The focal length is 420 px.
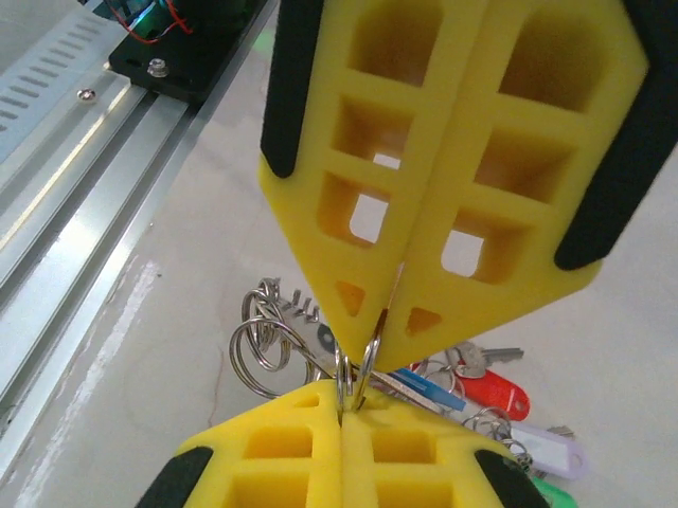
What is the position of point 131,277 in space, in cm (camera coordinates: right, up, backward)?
(-11.0, -1.3, -22.2)

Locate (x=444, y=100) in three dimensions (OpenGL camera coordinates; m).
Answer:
(0.014, 0.020, -0.053)

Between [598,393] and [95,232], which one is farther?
[598,393]

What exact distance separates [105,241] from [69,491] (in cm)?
12.2

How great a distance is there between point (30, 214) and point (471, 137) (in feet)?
0.827

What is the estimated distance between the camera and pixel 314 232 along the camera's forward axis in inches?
2.56

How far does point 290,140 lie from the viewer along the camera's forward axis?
61mm

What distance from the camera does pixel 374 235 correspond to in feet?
0.910

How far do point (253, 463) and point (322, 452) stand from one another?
1.0 centimetres

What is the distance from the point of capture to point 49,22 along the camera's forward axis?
302 mm

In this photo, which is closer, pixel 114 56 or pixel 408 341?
pixel 408 341

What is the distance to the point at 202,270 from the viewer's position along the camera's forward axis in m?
0.234

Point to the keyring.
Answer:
(369, 366)

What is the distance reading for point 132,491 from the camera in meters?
0.176

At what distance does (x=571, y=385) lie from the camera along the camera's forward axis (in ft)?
0.834

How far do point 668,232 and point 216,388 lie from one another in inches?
15.47

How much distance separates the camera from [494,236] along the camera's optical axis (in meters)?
0.069

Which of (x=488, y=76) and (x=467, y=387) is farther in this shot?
(x=467, y=387)
